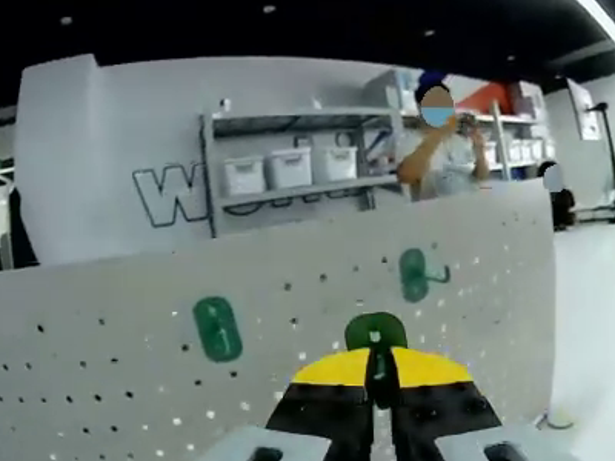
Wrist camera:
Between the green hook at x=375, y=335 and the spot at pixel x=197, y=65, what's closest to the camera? the green hook at x=375, y=335
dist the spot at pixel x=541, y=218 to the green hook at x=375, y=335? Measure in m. 0.33m
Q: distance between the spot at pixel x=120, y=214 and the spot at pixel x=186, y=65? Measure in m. 1.35m
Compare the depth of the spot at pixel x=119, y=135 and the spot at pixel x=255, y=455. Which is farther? the spot at pixel x=119, y=135
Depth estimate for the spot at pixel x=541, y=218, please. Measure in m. 0.32m
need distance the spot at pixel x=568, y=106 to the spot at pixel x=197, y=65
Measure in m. 5.16m
